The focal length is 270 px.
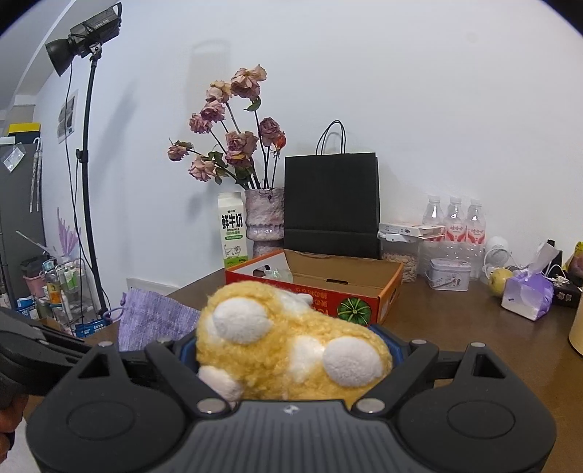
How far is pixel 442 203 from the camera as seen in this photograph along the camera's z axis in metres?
0.655

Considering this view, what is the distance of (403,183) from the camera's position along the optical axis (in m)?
0.685

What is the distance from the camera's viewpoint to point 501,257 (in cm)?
56.0

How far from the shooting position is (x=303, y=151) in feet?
2.515

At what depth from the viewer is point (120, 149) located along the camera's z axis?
1.068 m

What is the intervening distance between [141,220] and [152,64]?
0.770 meters

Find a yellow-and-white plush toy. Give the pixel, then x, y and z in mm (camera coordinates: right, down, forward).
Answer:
[292, 349], at (0, 30, 89)

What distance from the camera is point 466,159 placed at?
0.594 metres

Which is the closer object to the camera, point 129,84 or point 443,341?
point 443,341

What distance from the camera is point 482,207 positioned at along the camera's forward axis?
60.9 centimetres

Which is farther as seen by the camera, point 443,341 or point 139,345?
point 443,341

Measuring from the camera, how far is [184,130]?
0.908 m

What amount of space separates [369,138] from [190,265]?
0.816 metres

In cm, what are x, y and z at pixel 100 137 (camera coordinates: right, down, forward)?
(-108.0, -70.4, 111.5)

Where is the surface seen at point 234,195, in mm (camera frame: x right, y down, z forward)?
(-166, -193, 755)

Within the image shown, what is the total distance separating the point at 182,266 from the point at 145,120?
0.694 meters

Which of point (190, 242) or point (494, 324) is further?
point (190, 242)

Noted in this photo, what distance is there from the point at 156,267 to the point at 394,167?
3.466 ft
